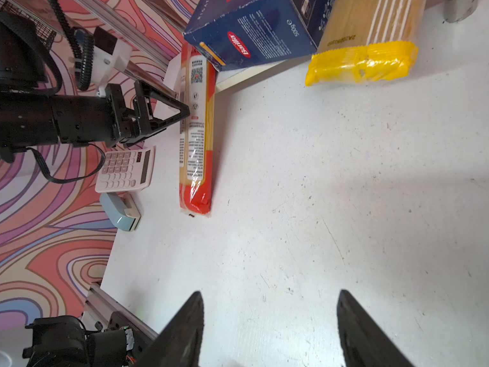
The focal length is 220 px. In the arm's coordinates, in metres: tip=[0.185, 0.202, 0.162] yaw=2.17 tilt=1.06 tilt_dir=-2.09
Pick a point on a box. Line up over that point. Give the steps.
Box: at (249, 27)
Spot straight below the gripper: (362, 293)
Gap right in the image ≈ -0.040 m
Gap up in the image ≈ 0.252 m
Image right, in the arm's axes = (cos(yaw), sin(yaw)) = (cos(2.17), sin(2.17)) = (-0.564, 0.826)
Image up, in the arm's axes = (-sin(yaw), cos(yaw)) = (-0.826, -0.564)
Move = gap right × image right + gap up × image up = -0.040 × (-0.564, 0.826) + 0.252 × (-0.826, -0.564) = (-0.186, -0.175) m
Goal = tip + move = (0.185, 0.202) + (-0.186, -0.175) = (-0.001, 0.027) m
Length of the move = √((-0.186)² + (-0.175)²) = 0.255 m
Lined up before the move (within 0.02 m)? 0.255 ≥ 0.02, so no
